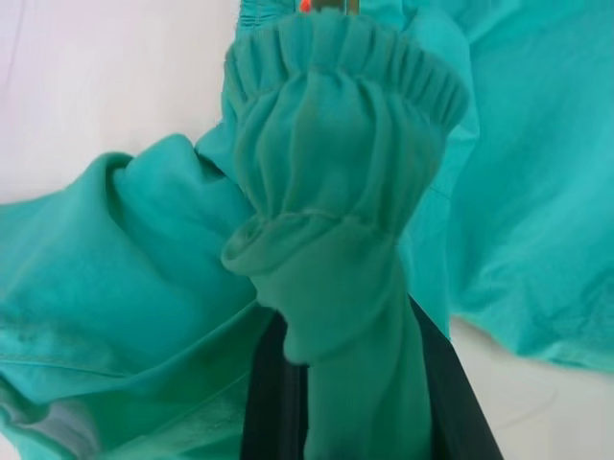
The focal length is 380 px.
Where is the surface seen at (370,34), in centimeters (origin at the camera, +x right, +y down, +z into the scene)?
(1.1, -3.4, 6.5)

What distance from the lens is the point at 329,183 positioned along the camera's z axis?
0.062 m

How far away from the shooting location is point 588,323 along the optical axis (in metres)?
0.146

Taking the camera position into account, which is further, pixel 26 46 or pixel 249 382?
pixel 26 46

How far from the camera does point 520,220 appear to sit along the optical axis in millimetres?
148

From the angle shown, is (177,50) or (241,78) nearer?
(241,78)

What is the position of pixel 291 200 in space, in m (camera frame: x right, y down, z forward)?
(-0.003, -0.005, 0.062)

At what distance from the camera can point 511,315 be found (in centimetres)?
14.7

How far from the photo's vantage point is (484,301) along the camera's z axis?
0.147 metres

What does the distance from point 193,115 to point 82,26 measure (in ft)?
0.336

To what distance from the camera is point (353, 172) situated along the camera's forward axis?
6.2cm

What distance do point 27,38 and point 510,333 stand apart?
12.48 inches

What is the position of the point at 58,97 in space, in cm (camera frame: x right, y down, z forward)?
(-15.0, -8.1, 22.4)

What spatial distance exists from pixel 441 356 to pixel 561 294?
0.362 ft

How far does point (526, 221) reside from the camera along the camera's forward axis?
0.148 m

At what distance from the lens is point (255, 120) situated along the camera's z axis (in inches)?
2.68

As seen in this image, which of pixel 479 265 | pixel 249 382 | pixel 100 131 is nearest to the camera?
pixel 249 382

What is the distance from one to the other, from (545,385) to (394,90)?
163mm

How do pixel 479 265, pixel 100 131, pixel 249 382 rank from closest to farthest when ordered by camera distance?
pixel 249 382 → pixel 479 265 → pixel 100 131

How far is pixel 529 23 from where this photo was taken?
0.152 m

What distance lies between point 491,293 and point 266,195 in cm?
11.7

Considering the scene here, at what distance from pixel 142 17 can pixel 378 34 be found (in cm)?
21.7

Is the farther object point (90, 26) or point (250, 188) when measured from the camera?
point (90, 26)
